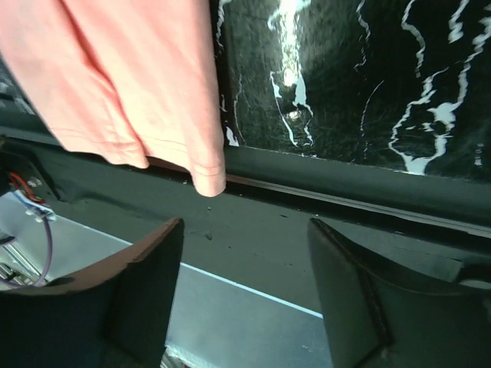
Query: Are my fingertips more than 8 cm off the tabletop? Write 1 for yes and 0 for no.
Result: 0
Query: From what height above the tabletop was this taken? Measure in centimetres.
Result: ~14.1 cm
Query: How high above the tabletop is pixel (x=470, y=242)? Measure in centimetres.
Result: ~0.0 cm
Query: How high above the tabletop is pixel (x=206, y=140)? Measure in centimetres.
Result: ~1.6 cm
